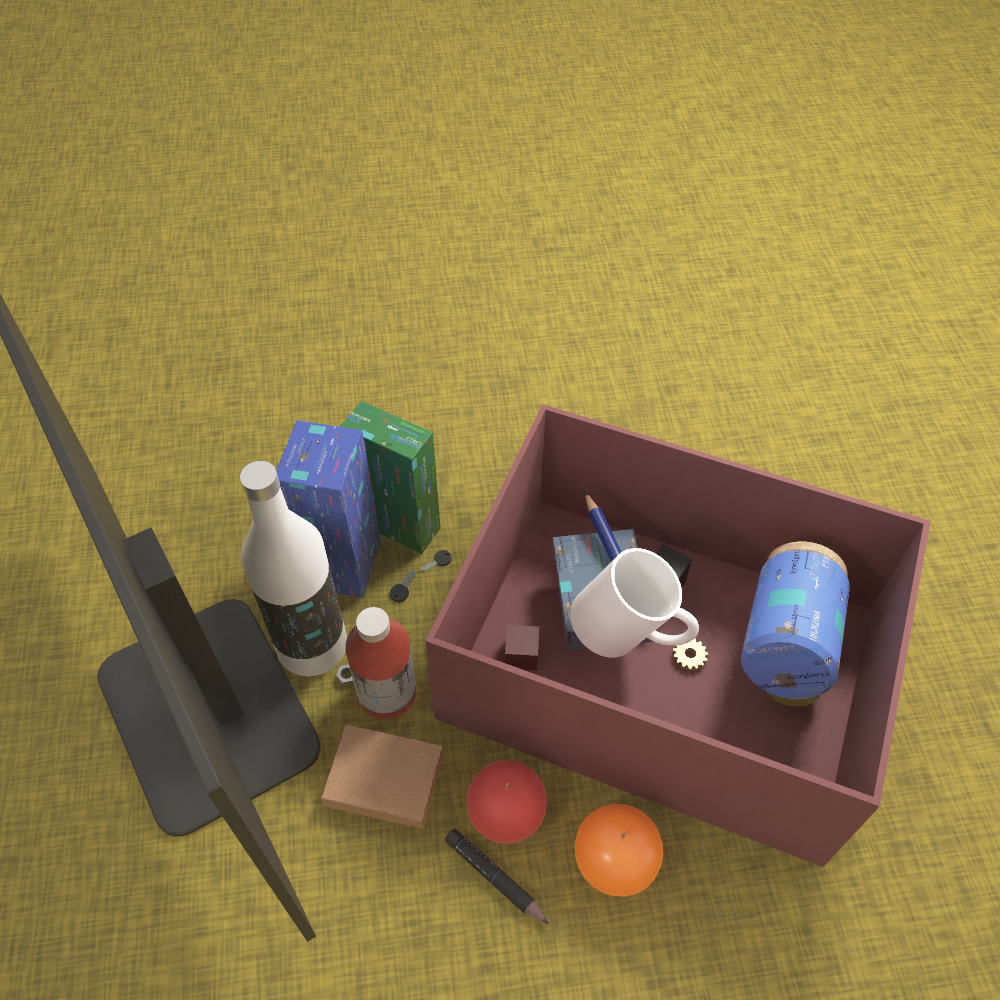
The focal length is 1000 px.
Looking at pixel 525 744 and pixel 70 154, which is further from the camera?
pixel 70 154

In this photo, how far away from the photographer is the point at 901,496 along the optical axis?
3.918ft

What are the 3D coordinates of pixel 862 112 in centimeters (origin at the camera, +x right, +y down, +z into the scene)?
(59.8, -64.0, 165.2)

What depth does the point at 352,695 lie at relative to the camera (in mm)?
1042

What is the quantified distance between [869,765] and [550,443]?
17.84 inches

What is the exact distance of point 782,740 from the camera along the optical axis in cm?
101.2

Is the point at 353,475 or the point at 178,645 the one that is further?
the point at 353,475

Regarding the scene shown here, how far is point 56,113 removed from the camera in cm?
164.2

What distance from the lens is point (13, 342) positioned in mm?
722

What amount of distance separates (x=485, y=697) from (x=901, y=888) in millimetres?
425

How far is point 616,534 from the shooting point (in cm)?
106.9

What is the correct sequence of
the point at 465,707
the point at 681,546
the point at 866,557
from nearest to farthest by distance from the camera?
the point at 465,707
the point at 866,557
the point at 681,546

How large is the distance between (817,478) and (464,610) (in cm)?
49.7

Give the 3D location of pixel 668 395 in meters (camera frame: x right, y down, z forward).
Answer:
(0.217, -0.134, 1.287)

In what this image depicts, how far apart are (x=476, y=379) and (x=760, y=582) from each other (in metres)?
0.48

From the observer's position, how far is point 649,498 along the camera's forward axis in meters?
1.10

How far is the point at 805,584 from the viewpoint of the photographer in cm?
95.1
